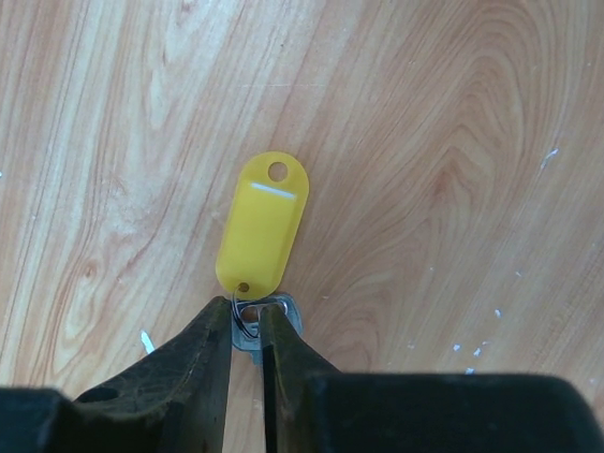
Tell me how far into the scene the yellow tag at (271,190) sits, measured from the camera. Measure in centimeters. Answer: ~13.9 cm
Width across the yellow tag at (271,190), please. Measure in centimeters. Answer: ~2.1 cm
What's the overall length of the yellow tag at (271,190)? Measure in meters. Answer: ~0.048 m
